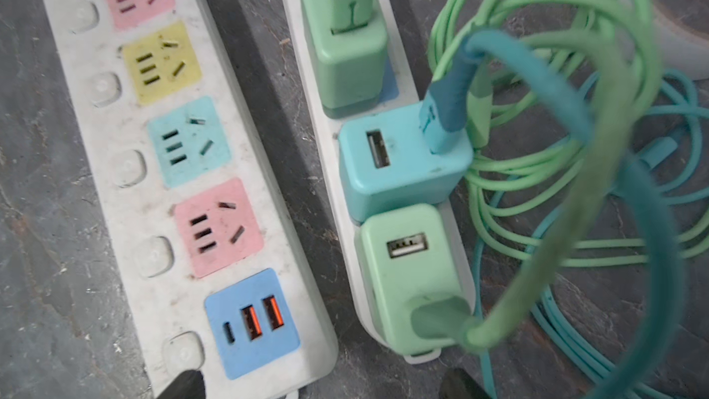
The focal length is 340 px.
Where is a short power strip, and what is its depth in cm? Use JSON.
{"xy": [229, 316], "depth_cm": 14.6}
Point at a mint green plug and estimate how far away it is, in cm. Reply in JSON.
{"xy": [409, 272], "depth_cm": 10.1}
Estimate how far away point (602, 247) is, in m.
0.169
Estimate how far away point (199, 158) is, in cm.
15.9
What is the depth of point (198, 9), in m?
0.172
